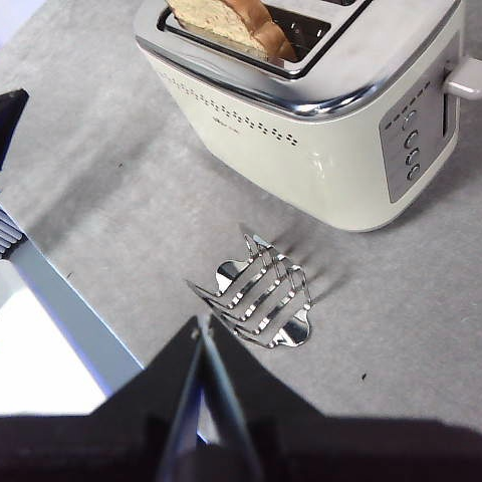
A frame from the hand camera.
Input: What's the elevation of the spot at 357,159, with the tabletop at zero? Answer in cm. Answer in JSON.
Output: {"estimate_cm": 12.4}
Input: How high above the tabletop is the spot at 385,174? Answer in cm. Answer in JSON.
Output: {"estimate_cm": 8.9}
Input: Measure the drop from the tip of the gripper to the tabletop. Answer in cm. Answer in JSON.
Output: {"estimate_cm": 28.0}
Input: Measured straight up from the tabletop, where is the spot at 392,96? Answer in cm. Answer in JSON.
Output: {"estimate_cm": 15.8}
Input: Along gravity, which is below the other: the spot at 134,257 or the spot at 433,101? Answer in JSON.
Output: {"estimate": "spot at 134,257"}
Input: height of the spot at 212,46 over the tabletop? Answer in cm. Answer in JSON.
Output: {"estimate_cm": 17.5}
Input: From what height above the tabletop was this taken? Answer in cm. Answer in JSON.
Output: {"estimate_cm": 39.2}
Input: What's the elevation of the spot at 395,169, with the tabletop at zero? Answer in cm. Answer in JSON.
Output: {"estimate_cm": 8.5}
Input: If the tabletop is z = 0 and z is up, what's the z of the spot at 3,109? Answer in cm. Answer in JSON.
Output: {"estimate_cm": 15.5}
